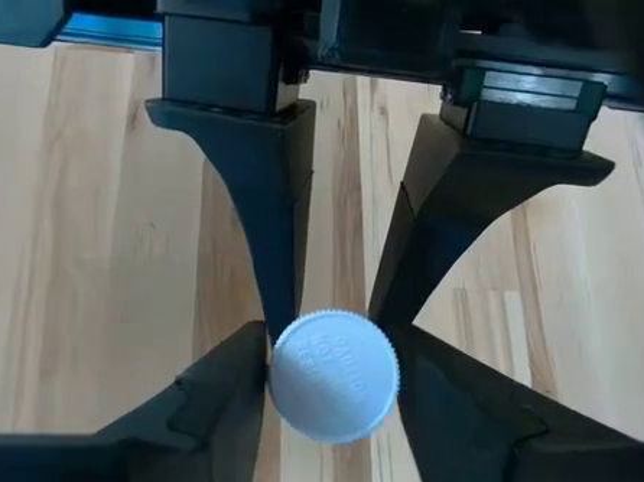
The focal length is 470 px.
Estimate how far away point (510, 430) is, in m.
0.061
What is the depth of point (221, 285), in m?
0.238
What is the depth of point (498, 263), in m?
0.259
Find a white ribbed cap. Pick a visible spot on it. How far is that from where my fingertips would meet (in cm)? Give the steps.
Where the fingertips would meet: pixel (338, 345), depth ≈ 11.0 cm
White ribbed cap: pixel (335, 375), depth ≈ 8.9 cm
Ahead = object depth - fingertip depth = 8.9 - 11.0 = -2.1 cm
Right of the fingertips ≈ -0.2 cm
Down from the fingertips ≈ 0.2 cm
Straight-line distance = √(ahead² + right² + down²) = √((-2.1)² + (-0.2)² + 0.2²) = 2.1 cm
